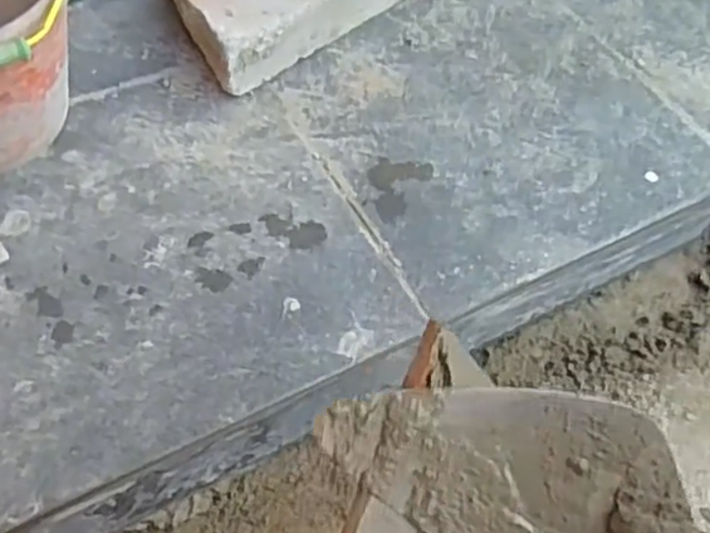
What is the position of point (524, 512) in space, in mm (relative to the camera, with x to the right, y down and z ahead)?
(69, 100, 324)

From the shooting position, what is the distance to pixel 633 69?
0.920 meters

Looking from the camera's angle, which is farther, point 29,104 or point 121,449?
point 29,104

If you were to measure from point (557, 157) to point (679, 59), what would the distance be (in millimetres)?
255

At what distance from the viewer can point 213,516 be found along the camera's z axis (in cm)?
69.0

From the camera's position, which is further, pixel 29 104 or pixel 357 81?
pixel 357 81

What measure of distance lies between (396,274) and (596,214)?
22.5 cm

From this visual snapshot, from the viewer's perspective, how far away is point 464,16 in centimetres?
94.6

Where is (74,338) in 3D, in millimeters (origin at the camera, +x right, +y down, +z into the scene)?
(-238, 61, 647)

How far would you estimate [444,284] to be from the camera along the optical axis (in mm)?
718

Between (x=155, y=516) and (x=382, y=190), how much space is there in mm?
369

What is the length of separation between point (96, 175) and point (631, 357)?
0.572m

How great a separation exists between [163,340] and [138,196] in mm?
160

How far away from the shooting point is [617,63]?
3.038 feet

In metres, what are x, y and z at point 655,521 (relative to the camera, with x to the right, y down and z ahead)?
(0.118, 0.100, 0.316)

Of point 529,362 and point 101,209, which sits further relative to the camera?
point 529,362

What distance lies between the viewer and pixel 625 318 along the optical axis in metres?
0.845

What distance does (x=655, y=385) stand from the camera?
0.783m

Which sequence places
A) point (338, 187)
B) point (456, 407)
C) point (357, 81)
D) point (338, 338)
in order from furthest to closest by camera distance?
point (357, 81) → point (338, 187) → point (338, 338) → point (456, 407)

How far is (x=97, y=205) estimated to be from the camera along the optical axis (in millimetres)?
724

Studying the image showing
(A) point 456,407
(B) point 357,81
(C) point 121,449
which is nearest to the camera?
(A) point 456,407

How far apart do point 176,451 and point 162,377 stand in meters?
0.063

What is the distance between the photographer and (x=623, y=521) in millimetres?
316
